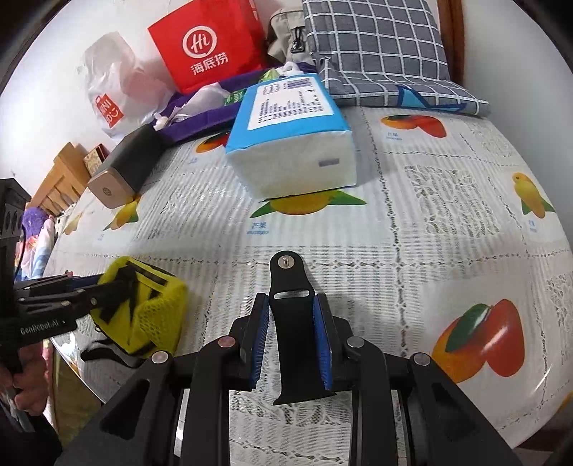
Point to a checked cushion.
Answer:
[376,50]

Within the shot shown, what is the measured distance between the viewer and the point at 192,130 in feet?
0.89

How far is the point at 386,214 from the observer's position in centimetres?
14.8

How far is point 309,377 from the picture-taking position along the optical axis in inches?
3.94

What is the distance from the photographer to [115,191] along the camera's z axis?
22.9 cm

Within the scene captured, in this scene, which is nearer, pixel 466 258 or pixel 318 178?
pixel 466 258

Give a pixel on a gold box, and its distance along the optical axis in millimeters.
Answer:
[121, 172], 218 millimeters

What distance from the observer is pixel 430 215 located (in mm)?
140

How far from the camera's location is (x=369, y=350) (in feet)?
0.22

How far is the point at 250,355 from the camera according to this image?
70 millimetres

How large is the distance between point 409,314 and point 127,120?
655mm

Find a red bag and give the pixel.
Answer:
[211, 47]

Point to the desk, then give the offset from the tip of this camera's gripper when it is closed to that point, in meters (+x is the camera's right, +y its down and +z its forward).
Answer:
(447,222), offset (0.114, -0.052, 0.004)

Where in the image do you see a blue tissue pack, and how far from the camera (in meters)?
[294, 143], 0.134 meters

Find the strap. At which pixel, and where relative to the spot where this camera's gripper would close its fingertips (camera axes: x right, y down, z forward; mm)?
(292, 312), offset (0, -1, -17)

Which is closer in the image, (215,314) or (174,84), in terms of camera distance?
(215,314)

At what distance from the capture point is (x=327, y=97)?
0.15 m

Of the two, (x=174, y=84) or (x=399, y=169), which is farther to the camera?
(x=174, y=84)

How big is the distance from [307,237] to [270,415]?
0.383 feet

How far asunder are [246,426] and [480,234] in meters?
0.20

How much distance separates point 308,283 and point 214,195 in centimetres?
13.5

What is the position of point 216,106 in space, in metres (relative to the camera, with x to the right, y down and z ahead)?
(-0.139, -0.256, 0.336)

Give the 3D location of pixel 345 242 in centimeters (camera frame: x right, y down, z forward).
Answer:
(3.6, -0.1, 14.4)
